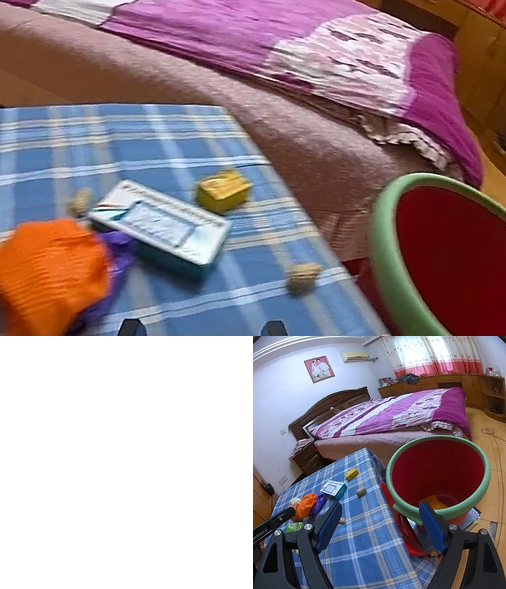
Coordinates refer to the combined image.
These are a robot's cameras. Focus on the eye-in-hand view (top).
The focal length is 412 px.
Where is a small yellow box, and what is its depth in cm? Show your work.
Position in the image: (224, 190)
Edges: (214, 174), (230, 210)
Size in pixels = √((230 - 214)² + (210 - 174)²) = 39 px
Real size ≈ 3.3 cm
Depth = focal length × real size / size in pixels = 412 × 3.3 / 39 = 34.9 cm
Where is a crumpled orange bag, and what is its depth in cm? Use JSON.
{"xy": [51, 279], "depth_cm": 18.5}
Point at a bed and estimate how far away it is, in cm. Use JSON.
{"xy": [214, 19], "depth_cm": 87.4}
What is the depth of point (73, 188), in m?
0.32
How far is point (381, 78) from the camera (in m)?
0.75
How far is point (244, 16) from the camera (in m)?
1.04
